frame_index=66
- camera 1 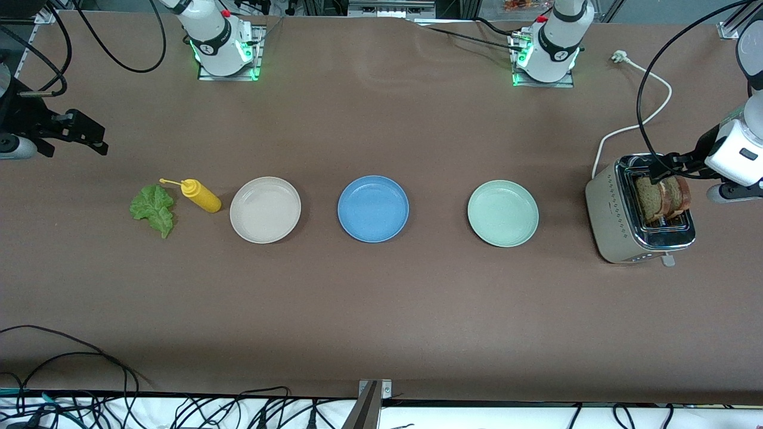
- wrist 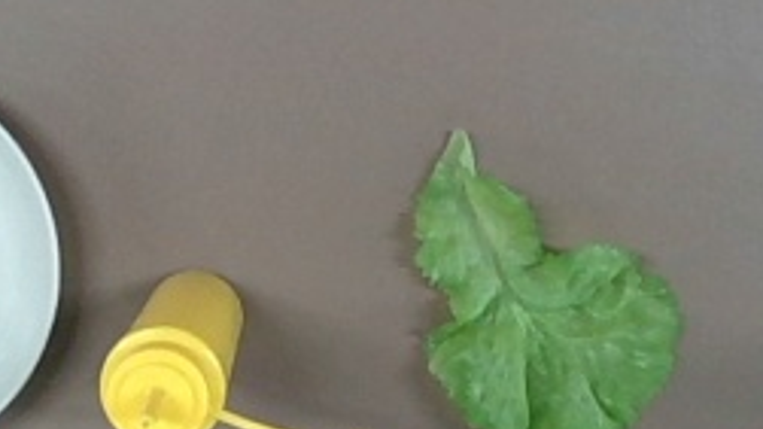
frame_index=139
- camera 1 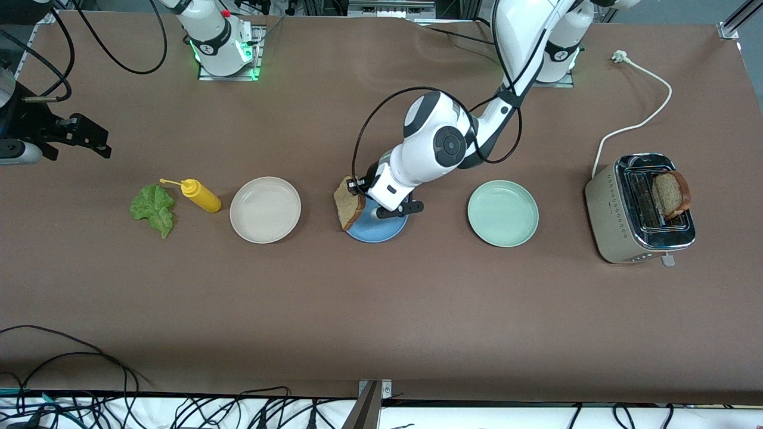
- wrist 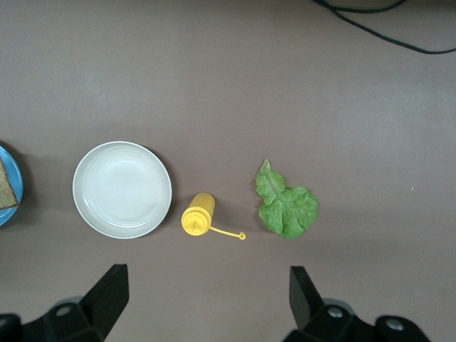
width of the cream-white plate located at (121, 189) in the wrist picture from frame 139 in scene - 20 centimetres.
